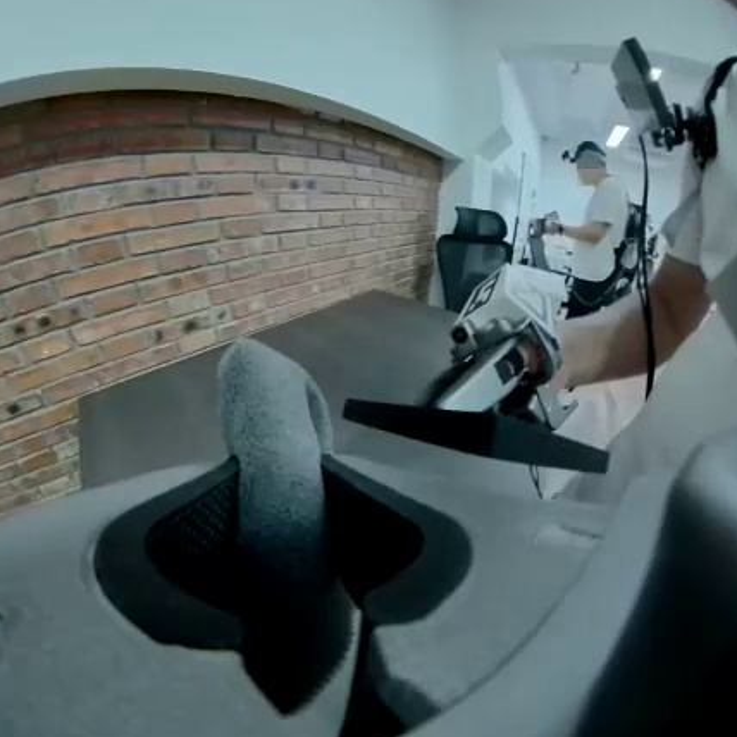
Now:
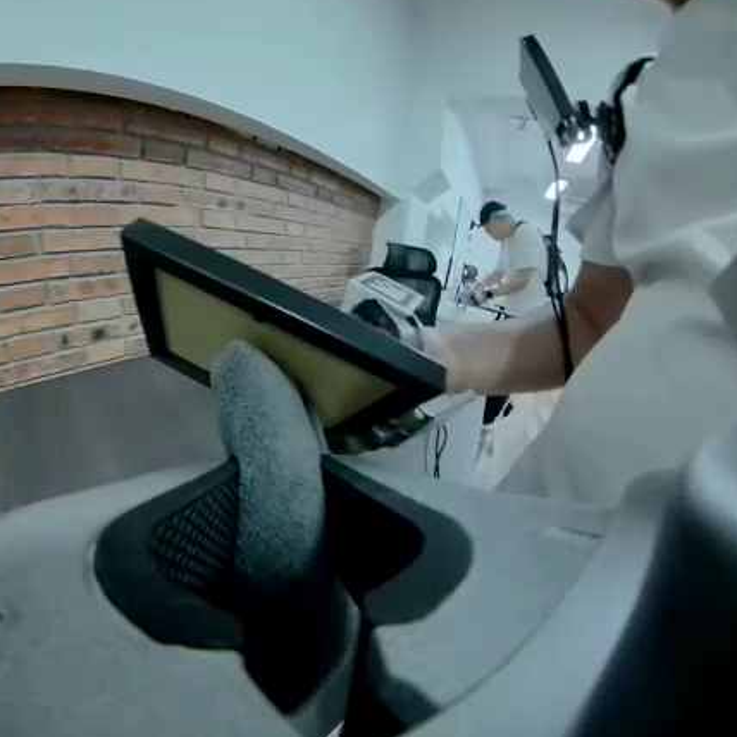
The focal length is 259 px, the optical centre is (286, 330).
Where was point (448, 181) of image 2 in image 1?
[510, 137]
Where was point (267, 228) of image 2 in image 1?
[338, 204]
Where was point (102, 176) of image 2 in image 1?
[177, 172]
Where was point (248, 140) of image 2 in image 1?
[311, 116]
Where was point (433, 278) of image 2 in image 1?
[503, 242]
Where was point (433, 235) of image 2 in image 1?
[498, 194]
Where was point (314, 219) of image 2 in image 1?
[381, 190]
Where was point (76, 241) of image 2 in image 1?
[161, 240]
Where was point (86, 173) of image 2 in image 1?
[161, 171]
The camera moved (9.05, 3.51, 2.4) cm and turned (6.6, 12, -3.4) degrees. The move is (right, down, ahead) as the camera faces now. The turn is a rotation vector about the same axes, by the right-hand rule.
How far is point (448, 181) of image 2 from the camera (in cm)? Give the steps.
Match in image 1: (510, 137)
Lens distortion: too large to triangulate
Depth ≈ 144.3 cm
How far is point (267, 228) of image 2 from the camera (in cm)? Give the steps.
Match in image 1: (338, 204)
Lens distortion: too large to triangulate
Depth ≈ 94.2 cm
